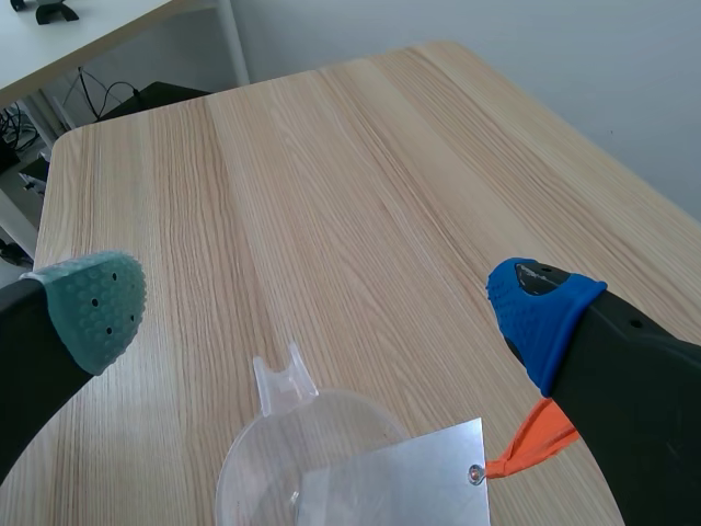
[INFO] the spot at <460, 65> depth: 608 mm
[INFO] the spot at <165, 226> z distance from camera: 430 mm
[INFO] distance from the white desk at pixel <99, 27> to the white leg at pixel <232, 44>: 305 mm
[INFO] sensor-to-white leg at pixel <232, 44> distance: 996 mm
